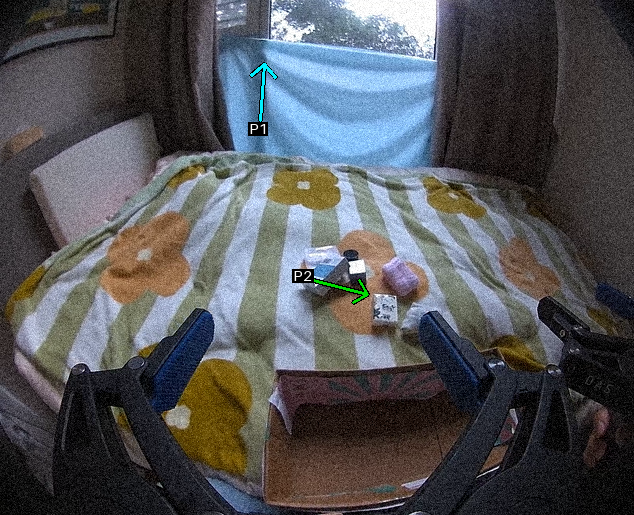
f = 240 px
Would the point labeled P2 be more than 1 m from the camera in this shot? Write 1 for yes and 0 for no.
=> 0
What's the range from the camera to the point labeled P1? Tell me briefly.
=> It's 0.944 m away.
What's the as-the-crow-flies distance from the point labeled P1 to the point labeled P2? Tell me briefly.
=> It's about 1.134 m.
